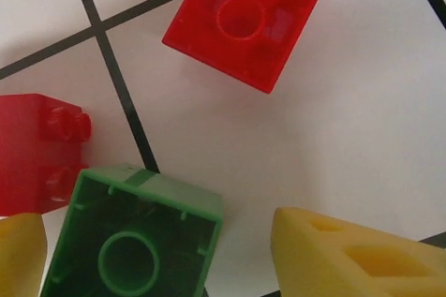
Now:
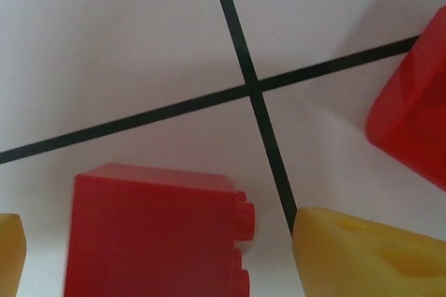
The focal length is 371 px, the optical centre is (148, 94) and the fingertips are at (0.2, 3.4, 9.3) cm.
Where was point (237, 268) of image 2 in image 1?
[70, 164]
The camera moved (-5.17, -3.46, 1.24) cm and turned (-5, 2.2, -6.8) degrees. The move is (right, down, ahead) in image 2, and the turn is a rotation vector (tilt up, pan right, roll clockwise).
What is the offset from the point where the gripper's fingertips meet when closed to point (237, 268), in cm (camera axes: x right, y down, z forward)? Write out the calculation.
Match in image 1: (70, 164)
Lens distortion: small
With the camera's turn undone = (70, 164) rotated by (5, -2.2, 6.8) degrees = (50, 121)
Parallax in x = 50 - 237 = -187 px
Pixels from centre = 50 - 148 = -98 px
Depth = (focal length * move right - pixels from centre * move ahead) / parallax = (371 * (-5.17) - (-98) * 1.24) / (-187) = (-1918.07 - (-121.52)) / (-187) = -1796.55 / (-187) = 9.6 cm
Right of the camera = (x - centre x) * depth / focal length = (237 - 148) * 9.6 / 371 = 2.3 cm
Down from the camera = (y - centre y) * depth / focal length = (268 - 94) * 9.6 / 371 = 4.5 cm
Offset = (right, down, depth) - fingertips = (2.3, 4.5, 9.6) - (0.2, 3.4, 9.3) = (2.1, 1.1, 0.3) cm
If I closed now, would that point be between the fingertips? maybe
